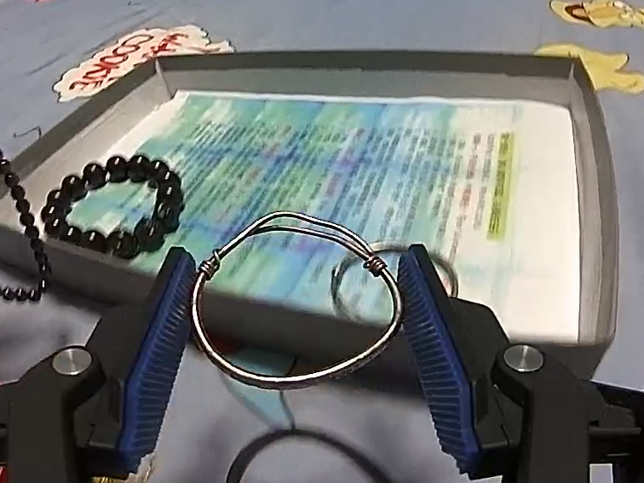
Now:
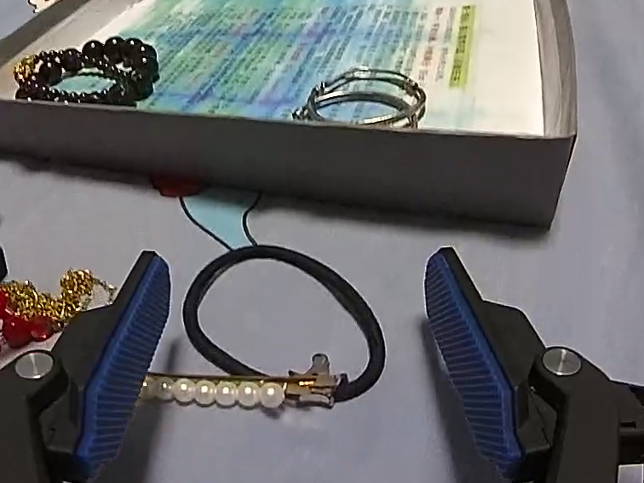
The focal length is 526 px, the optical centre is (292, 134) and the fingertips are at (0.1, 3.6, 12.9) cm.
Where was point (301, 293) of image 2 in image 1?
[337, 477]
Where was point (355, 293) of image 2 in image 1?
[389, 479]
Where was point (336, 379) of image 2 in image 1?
out of view
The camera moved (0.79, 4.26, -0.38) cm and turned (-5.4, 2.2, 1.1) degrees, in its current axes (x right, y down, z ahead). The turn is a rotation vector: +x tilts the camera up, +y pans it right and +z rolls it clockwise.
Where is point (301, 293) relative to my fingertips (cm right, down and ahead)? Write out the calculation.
Same point in image 1: (337, 477)
Lens distortion: too large to triangulate
Depth ≈ 14.6 cm
Right of the camera = (x - centre x) · depth / focal length = (301 - 292) · 14.6 / 526 = 0.2 cm
Down from the camera = (y - centre y) · depth / focal length = (293 - 134) · 14.6 / 526 = 4.4 cm
Offset = (right, down, depth) - fingertips = (0.2, 4.4, 14.6) - (0.1, 3.6, 12.9) = (0.1, 0.8, 1.7) cm
Between the fingers? maybe
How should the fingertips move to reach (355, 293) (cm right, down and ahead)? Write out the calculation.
Same point in image 1: (389, 479)
Lens distortion: too large to triangulate
Depth ≈ 14.0 cm
Right of the camera ≈ 1.8 cm
Down from the camera ≈ 4.4 cm
Offset = (right, down, depth) - fingertips = (1.8, 4.4, 14.0) - (0.1, 3.6, 12.9) = (1.7, 0.8, 1.1) cm
Between the fingers? maybe
